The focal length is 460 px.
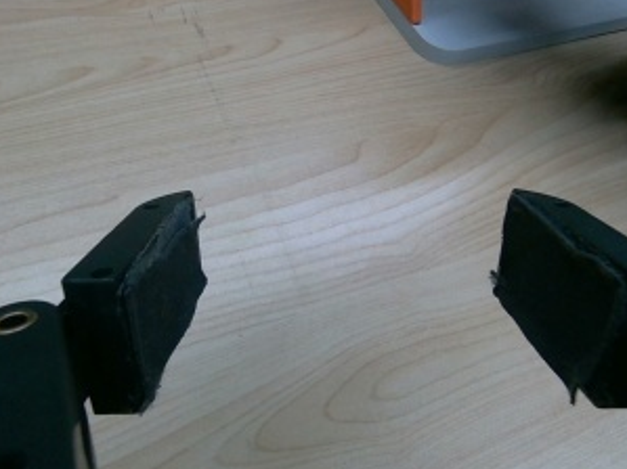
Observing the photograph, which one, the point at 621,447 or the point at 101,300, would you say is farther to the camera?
the point at 621,447

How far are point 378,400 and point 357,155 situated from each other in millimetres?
131

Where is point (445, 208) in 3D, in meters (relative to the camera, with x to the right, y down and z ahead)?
(0.071, -0.014, 0.244)

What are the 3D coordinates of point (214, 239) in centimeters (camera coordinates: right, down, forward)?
(-4.7, 0.2, 21.7)

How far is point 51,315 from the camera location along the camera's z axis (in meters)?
0.073

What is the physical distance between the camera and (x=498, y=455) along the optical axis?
7.20 inches

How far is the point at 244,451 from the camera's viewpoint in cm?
17.3

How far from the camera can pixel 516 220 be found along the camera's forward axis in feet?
0.325

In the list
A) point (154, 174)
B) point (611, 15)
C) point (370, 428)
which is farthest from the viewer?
point (611, 15)

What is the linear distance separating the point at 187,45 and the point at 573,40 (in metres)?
0.286

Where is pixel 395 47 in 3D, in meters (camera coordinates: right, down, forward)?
(0.056, -0.128, 0.309)

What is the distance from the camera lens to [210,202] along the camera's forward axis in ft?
0.745

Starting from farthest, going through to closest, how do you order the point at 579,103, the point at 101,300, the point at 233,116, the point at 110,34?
the point at 579,103 → the point at 110,34 → the point at 233,116 → the point at 101,300

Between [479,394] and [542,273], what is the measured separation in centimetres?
12.3

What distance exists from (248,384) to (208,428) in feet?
0.072

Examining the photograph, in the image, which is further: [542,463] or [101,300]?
[542,463]

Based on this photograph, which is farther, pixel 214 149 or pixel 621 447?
pixel 214 149

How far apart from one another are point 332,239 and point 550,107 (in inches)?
7.35

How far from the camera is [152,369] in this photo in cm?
8.1

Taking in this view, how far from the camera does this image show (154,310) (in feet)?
0.271

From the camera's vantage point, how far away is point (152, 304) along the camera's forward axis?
81mm

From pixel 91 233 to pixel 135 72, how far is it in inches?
4.32

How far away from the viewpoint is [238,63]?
0.281m
